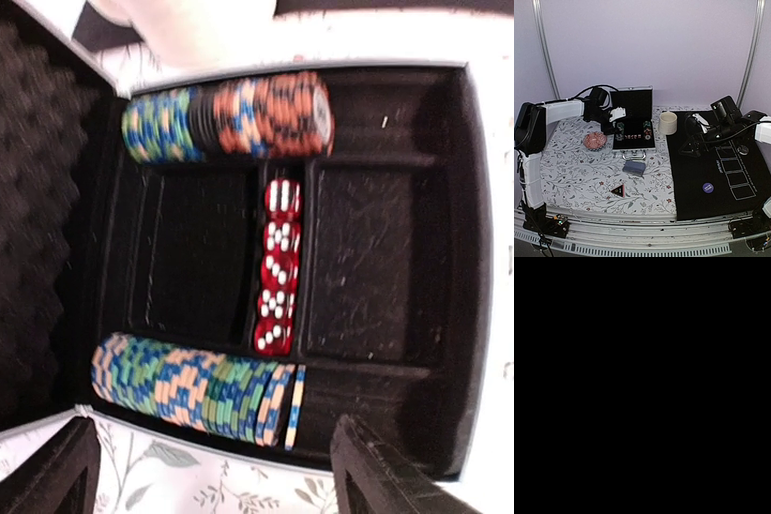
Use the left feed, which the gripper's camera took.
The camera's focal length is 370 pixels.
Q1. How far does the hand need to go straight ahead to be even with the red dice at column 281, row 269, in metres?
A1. 0.09 m.

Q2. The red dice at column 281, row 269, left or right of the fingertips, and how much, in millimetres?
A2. Right: 31 mm.

